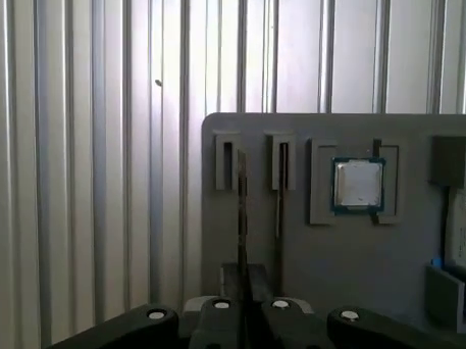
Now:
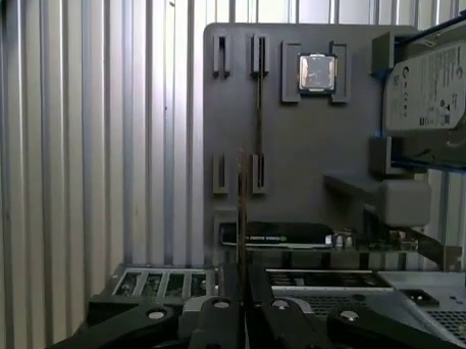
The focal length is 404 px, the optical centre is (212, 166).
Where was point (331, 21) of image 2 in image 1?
[376, 106]
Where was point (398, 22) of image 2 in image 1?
out of view
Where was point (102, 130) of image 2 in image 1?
[64, 252]
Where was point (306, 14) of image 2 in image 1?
[341, 94]
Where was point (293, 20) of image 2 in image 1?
[324, 107]
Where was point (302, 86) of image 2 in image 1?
[337, 202]
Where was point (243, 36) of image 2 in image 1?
[255, 130]
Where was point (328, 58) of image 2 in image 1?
[374, 165]
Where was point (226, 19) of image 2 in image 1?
[233, 105]
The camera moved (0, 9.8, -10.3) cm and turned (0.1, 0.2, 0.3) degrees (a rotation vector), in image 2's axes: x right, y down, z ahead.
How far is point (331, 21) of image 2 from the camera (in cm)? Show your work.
In image 1: (376, 106)
Lens distortion: small
Corrected for the turn = (376, 106) rotated by (-0.1, -0.2, -0.3) degrees = (374, 106)
Shift in y = 106 - 21 = 85 px
Pixels from centre = 106 - 166 = -60 px
Depth = (focal length × move down - pixels from centre × move ahead) / shift = (404 × 9.8 - (-60) × (-10.3)) / 85 = (3959.2 - 618) / 85 = 3341.2 / 85 = 39.3 cm
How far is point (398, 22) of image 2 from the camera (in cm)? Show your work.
In image 1: out of view, so can't triangulate
Estimated depth ≈ 38.9 cm
